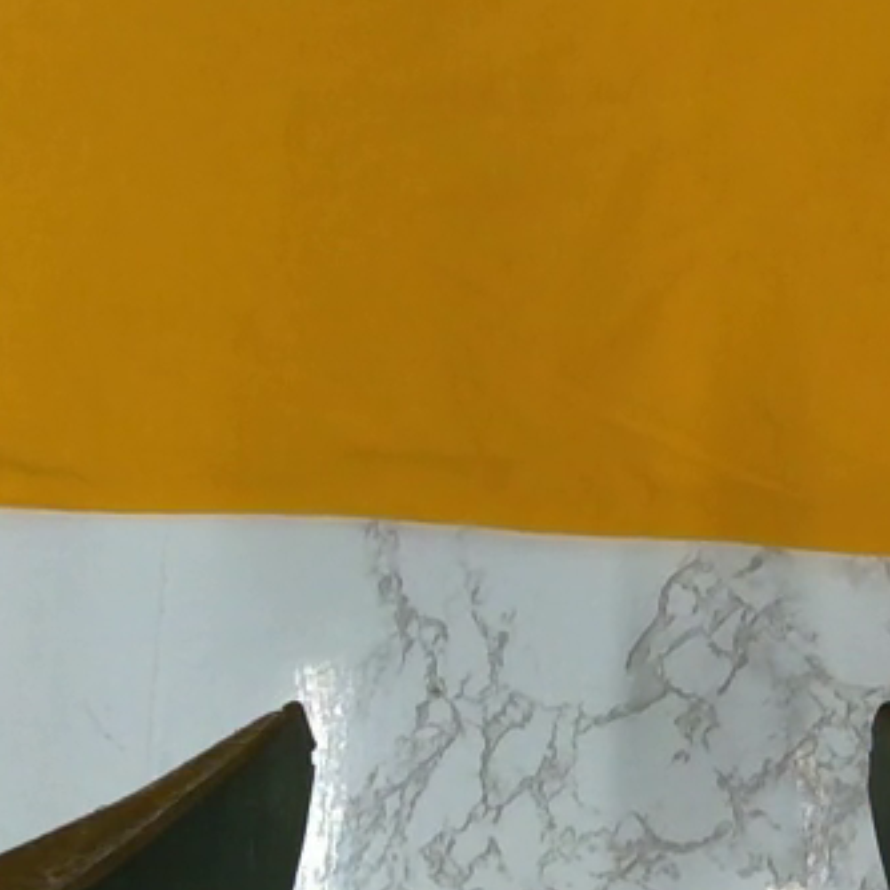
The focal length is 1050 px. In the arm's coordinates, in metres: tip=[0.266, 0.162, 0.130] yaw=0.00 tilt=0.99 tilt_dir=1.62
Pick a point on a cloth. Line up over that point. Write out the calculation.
Cloth: at (720, 243)
Spot straight below the gripper: (627, 729)
Error right in the picture ≈ 0.027 m
Error up in the picture ≈ 0.127 m
Picture right, in the arm's axes = (cos(yaw), sin(yaw)) = (cos(0.00), sin(0.00)) = (1.000, 0.000)
Picture up, in the arm's axes = (-sin(yaw), cos(yaw)) = (0.000, 1.000)
Move = error right * picture right + error up * picture up = 0.027 * (1.000, 0.000) + 0.127 * (0.000, 1.000) = (0.027, 0.127) m
Goal = tip + move = (0.266, 0.162) + (0.027, 0.127) = (0.293, 0.289) m
Distance to move = sqrt(0.027^2 + 0.127^2) = 0.130 m
Lined up to begin with (within 0.02 m)? 0.130 >= 0.02, so no
